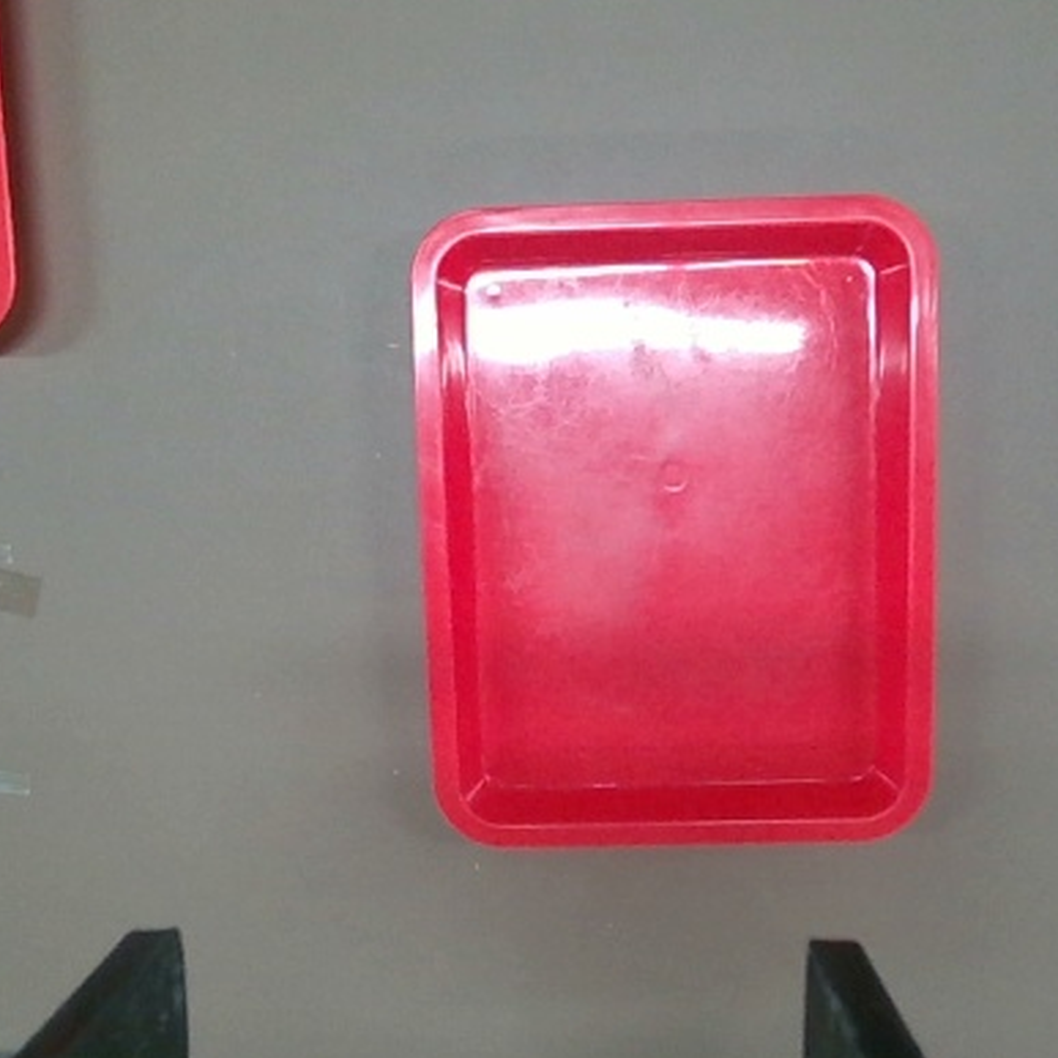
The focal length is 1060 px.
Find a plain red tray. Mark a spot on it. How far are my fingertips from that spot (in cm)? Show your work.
Where the fingertips would meet: at (505, 960), depth ~ 16.4 cm
Plain red tray: at (682, 395), depth ~ 56.4 cm
Ahead = object depth - fingertip depth = 56.4 - 16.4 = 40.0 cm
Right of the fingertips ~ 6.7 cm
Down from the fingertips ~ -15.6 cm
Total distance = sqrt(ahead**2 + right**2 + down**2) = sqrt(40.0**2 + 6.7**2 + (-15.6)**2) = 43.5 cm
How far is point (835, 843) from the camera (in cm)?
59.2
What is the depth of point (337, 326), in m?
0.565
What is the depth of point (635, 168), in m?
0.549
